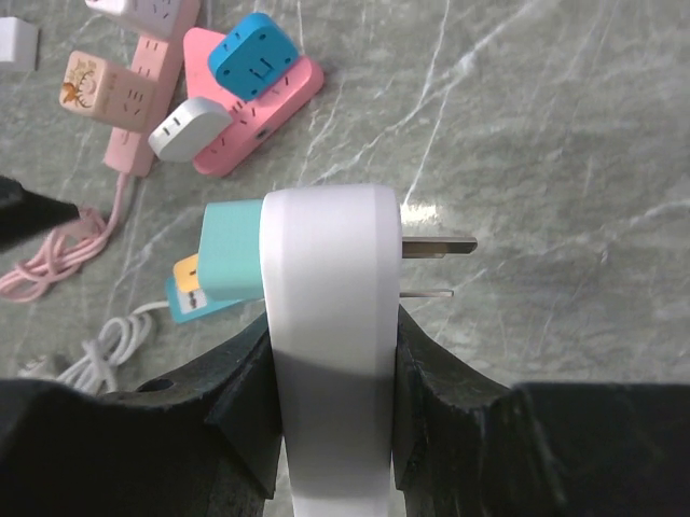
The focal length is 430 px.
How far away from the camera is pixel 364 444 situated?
0.12 m

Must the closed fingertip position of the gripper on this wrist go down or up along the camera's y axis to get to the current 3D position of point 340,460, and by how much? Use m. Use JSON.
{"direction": "down", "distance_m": 0.041}

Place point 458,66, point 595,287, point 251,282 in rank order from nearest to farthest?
1. point 251,282
2. point 595,287
3. point 458,66

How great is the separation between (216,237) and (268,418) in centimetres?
9.4

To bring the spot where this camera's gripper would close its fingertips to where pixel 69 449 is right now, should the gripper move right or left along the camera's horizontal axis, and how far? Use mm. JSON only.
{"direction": "left", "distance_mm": 20}

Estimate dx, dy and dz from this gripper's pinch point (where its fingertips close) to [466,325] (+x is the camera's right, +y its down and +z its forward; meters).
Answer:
(0.097, 0.038, 0.193)

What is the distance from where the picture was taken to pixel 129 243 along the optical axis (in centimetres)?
48.9

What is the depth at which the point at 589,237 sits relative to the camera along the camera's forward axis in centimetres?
30.9

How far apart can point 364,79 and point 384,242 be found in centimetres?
32.2

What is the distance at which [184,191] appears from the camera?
0.46 meters

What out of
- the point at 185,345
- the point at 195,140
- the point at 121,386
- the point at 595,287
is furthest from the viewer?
the point at 121,386

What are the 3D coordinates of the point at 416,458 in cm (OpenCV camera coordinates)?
(1.0, 3.3, 6.8)

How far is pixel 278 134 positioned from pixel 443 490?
0.39 metres

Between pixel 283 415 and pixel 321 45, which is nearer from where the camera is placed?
pixel 283 415

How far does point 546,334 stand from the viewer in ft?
1.05

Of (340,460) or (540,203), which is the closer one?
(340,460)

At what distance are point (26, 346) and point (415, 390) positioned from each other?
671 mm

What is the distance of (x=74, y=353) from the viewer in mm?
525

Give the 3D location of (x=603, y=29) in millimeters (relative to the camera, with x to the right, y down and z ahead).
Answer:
(183, -166, 306)

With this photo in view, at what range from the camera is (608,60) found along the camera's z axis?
1.001 ft

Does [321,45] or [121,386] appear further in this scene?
[121,386]

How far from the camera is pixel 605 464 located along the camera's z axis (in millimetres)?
30

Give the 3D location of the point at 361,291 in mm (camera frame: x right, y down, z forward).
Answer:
(2, 8, 99)

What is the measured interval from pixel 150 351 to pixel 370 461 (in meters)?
0.43

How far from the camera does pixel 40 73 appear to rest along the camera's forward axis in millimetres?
557

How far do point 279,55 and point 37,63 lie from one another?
1.409ft

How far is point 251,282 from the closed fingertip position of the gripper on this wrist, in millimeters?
40
